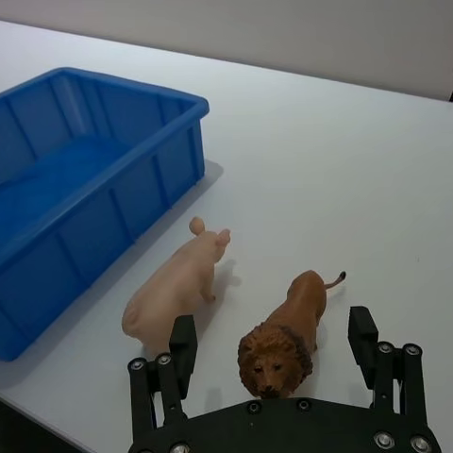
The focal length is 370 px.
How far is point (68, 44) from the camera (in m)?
0.619
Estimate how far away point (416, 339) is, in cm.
23.4
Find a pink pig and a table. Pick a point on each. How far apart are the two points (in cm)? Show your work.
Pink pig: pixel (174, 293), depth ~ 20.8 cm
Table: pixel (386, 189), depth ~ 34.3 cm
Gap across the image ~ 17.9 cm
Depth gap = 34.3 - 20.8 = 13.5 cm
Total distance = sqrt(gap across the image**2 + depth gap**2) = sqrt(17.9**2 + 13.5**2) = 22.4 cm
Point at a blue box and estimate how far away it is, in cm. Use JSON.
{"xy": [18, 256], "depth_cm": 19.4}
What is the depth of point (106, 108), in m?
0.368
